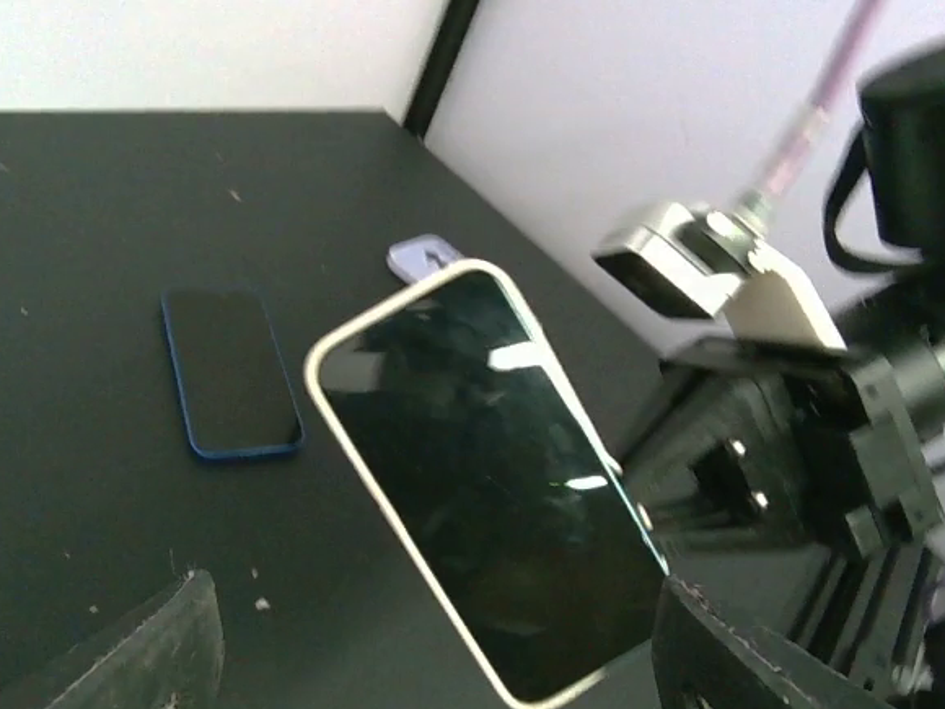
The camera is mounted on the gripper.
Prompt: How far does the arm still need to advance before the fingertips are even with the blue-edged phone? Use centimeters. Just the number.
Response: 30.3

Prompt: Sideways, where's the blue-edged phone compared to the fingertips? Use centimeters. Just the number. Use signs: + is right.
Response: -13.5

